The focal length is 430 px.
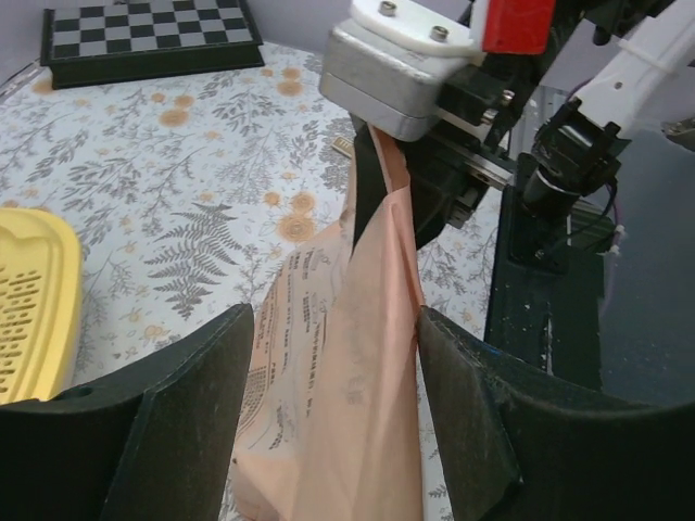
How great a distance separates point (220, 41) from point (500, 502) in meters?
0.729

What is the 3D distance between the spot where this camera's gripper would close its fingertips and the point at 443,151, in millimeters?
90

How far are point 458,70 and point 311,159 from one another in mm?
462

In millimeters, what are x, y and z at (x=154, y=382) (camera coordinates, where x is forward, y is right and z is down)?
(80, -35, 22)

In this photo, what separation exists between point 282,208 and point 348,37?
400 millimetres

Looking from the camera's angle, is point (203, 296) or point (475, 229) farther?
point (475, 229)

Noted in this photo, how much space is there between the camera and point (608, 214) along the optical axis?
565mm

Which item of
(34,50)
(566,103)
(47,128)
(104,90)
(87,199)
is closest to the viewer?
(566,103)

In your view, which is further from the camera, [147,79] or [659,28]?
[147,79]

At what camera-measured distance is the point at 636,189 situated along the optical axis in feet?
1.967

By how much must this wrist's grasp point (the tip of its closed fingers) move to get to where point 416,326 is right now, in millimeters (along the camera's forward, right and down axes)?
(2, 29, 4)

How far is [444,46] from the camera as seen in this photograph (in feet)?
0.416

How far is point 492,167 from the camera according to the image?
185mm

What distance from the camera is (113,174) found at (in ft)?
1.751

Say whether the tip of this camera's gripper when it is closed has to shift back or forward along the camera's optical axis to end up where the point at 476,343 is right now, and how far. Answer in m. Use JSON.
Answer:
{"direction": "back", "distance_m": 0.043}

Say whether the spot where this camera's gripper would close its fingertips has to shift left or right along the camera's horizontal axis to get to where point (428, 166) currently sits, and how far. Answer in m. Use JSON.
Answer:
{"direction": "right", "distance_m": 0.040}

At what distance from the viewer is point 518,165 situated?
0.597 meters

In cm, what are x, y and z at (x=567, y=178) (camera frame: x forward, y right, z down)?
(45.4, 24.6, -9.2)

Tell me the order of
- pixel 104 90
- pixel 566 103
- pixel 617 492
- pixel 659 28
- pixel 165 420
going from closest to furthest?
1. pixel 617 492
2. pixel 165 420
3. pixel 659 28
4. pixel 566 103
5. pixel 104 90

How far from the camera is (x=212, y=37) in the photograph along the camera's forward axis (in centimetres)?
66.1

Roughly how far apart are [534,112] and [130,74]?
633 mm

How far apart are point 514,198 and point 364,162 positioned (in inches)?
16.44

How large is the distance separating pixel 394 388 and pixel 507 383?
65 millimetres

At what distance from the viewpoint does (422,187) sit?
0.617 ft

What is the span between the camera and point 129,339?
1.361 ft

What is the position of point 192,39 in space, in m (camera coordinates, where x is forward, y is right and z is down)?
(0.652, -0.226, -0.348)

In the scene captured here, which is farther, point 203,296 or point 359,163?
point 203,296
